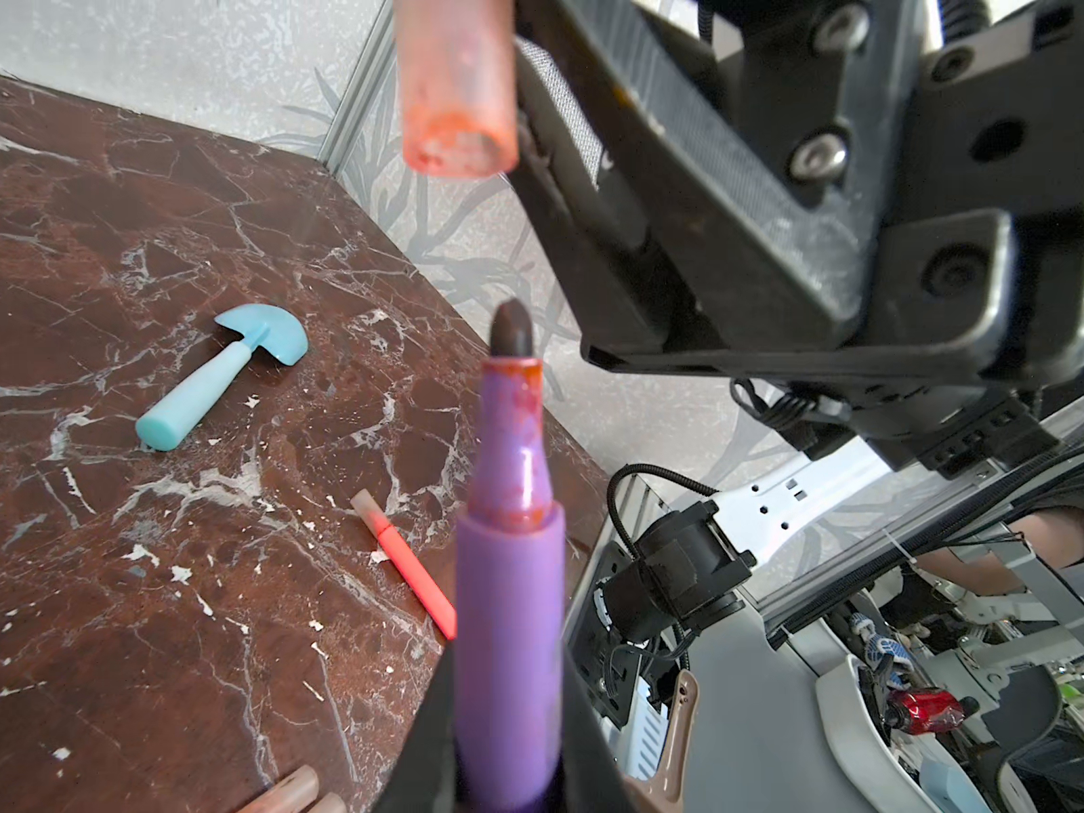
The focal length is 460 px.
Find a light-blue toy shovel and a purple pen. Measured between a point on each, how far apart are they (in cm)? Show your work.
Light-blue toy shovel: at (269, 328), depth ~ 40.3 cm
Purple pen: at (513, 517), depth ~ 5.5 cm
Offset across the image ~ 22.5 cm
Depth offset = 40.3 - 5.5 = 34.8 cm
Straight-line distance = sqrt(offset across the image**2 + depth offset**2) = sqrt(22.5**2 + 34.8**2) = 41.4 cm
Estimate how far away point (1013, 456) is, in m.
0.168
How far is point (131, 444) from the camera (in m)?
0.289
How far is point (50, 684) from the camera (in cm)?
20.3
